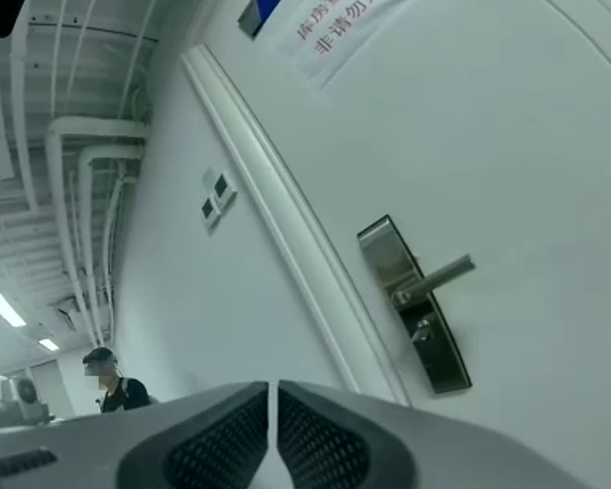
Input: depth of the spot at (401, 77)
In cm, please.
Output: Looks like 36.0 centimeters.
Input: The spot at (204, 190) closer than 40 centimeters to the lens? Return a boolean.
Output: False
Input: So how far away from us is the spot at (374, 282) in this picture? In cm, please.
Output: Estimated at 44.3 centimeters.
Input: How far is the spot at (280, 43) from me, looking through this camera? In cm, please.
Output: Looks like 49.0 centimeters.
